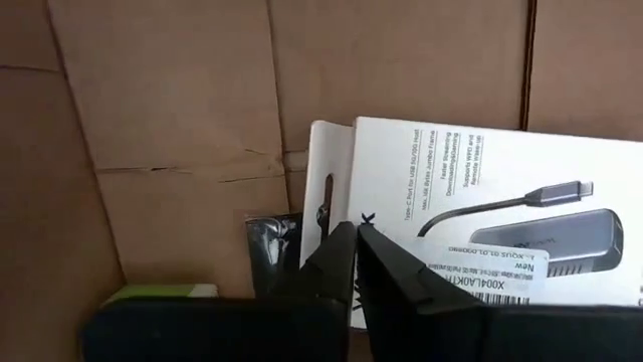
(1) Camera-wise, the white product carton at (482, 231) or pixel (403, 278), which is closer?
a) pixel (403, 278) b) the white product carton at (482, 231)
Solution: a
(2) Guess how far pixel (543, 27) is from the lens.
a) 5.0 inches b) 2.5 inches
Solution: a
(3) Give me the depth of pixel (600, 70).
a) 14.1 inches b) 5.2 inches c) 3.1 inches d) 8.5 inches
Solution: b
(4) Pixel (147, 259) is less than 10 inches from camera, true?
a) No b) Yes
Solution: b
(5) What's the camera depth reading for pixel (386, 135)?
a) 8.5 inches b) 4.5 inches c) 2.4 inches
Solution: b
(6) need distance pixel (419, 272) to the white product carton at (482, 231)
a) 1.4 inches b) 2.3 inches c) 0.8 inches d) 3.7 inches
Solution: b
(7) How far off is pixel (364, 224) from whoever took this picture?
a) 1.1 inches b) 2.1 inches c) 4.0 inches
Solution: c
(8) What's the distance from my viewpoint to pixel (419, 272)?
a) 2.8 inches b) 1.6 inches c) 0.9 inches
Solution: a
